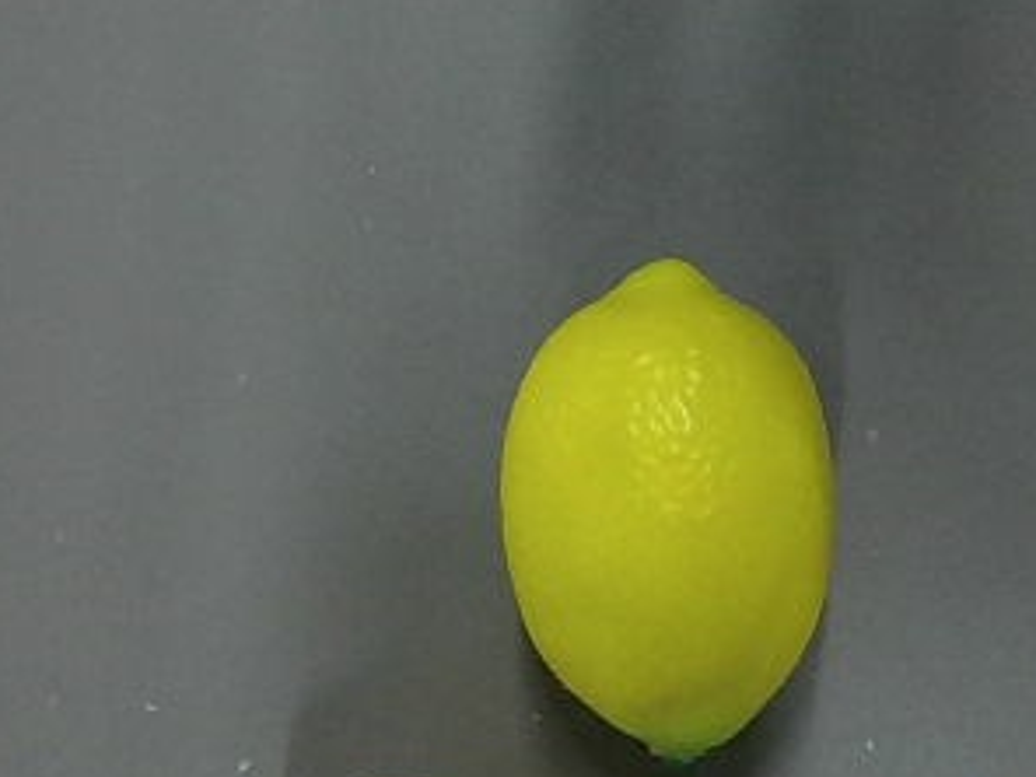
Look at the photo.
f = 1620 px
Operator: Do you know how wide the smooth yellow lemon near (670,495) is? Answer in a sentence.
Robot: Measured across, the smooth yellow lemon near (670,495) comes to 70 mm.
Operator: Estimate the camera's range to the smooth yellow lemon near (670,495). Answer in a sentence.
Robot: Along the camera's viewing axis, the smooth yellow lemon near (670,495) is 286 mm out.
